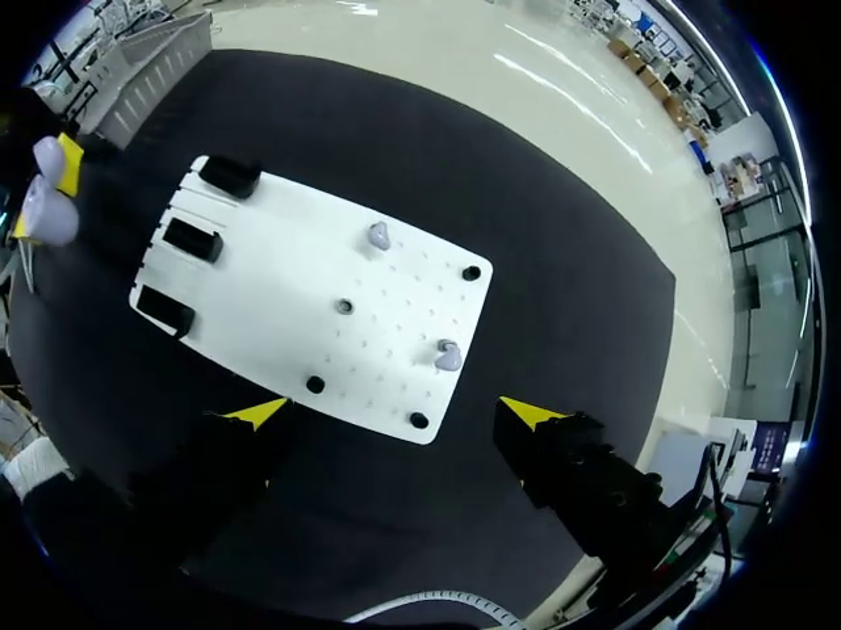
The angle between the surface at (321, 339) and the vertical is 89 degrees.
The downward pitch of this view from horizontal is 74 degrees.
